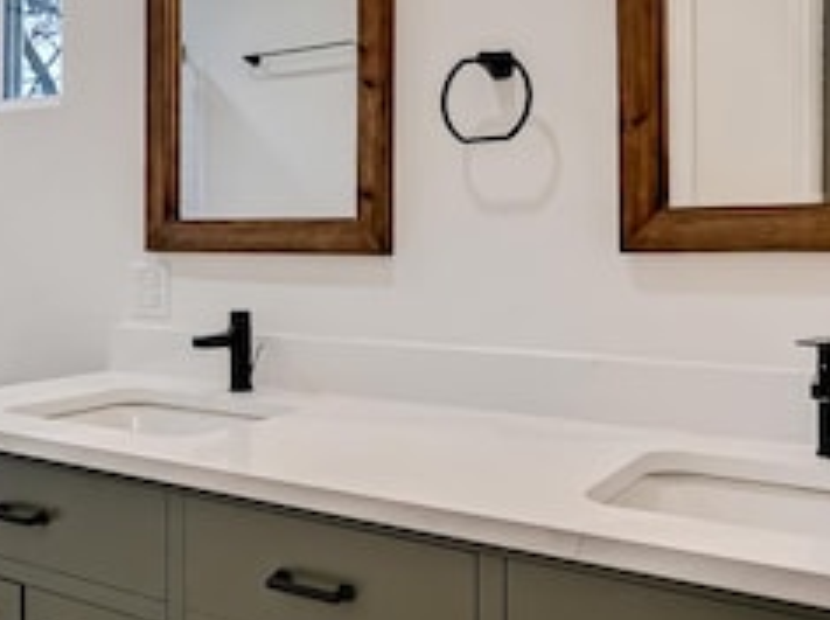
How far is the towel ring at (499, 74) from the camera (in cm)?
163.2
